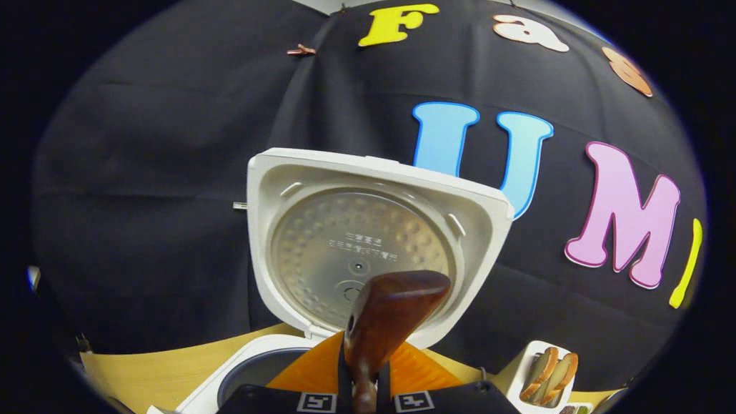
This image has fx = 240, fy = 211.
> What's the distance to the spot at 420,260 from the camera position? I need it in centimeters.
Around 20.2 cm.
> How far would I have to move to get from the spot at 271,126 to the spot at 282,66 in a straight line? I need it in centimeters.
Straight line: 25.3 cm.
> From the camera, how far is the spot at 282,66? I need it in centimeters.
Its depth is about 60.3 cm.
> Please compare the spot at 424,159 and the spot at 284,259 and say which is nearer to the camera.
The spot at 284,259 is closest.
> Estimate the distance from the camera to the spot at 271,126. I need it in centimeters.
Somewhere near 66.9 cm.
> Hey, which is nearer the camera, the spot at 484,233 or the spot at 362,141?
That would be the spot at 484,233.
